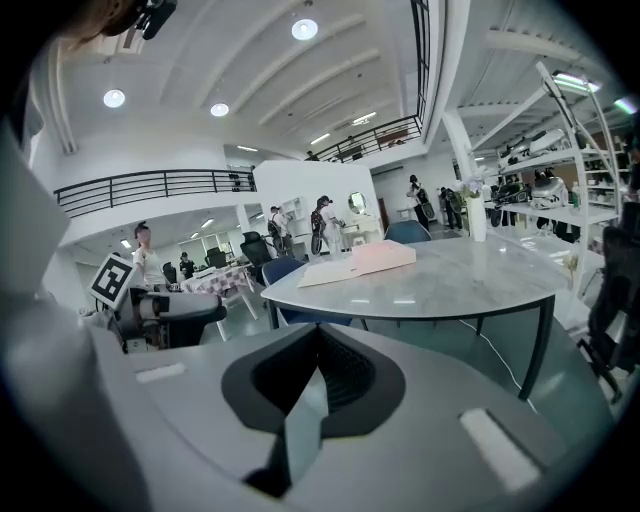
Prompt: What is the distance between the camera and pixel (307, 204)? A rough figure will do.
Response: 14 ft

Prompt: Estimate how far from the lens pixel (400, 157) is. A rough figure will do.
Response: 13 ft

Prompt: So how far away from us is pixel (293, 194) in this picture? A rough figure will do.
Response: 15 ft

